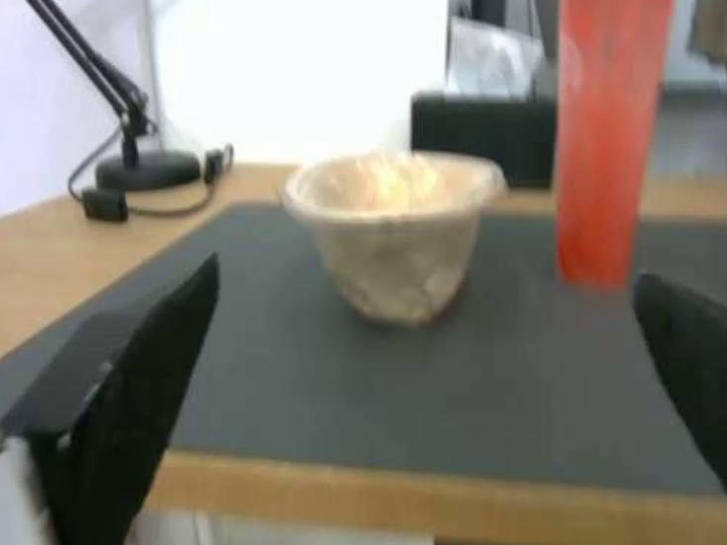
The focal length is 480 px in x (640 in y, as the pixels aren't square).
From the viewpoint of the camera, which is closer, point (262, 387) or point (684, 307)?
point (684, 307)

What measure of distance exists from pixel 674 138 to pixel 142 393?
2.80 metres

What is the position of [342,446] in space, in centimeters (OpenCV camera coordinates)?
(-1.1, 6.4, 23.4)

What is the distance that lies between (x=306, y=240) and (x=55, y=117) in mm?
673

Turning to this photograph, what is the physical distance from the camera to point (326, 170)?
1.266ft

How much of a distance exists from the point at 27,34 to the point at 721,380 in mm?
1069

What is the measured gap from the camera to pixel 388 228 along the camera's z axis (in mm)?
258

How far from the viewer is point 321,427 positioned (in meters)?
0.24

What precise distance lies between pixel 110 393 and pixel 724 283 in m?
0.44

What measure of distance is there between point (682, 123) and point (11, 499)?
2829 millimetres

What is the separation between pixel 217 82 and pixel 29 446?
86.5 cm

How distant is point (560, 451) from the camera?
0.22 metres

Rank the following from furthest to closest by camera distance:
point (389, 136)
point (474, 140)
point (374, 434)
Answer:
point (389, 136), point (474, 140), point (374, 434)

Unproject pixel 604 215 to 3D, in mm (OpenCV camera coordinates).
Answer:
(181, -32, 351)

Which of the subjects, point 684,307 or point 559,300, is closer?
point 684,307

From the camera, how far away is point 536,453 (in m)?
0.22

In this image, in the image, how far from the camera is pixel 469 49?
0.67 meters

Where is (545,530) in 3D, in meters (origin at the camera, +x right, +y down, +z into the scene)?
(0.082, 0.088, 0.211)

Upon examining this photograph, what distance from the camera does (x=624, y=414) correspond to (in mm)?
243

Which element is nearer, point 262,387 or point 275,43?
point 262,387

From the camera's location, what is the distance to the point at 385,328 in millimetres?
329

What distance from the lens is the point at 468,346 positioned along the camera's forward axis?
30.6cm

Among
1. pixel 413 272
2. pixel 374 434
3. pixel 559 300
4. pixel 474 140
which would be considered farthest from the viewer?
pixel 474 140
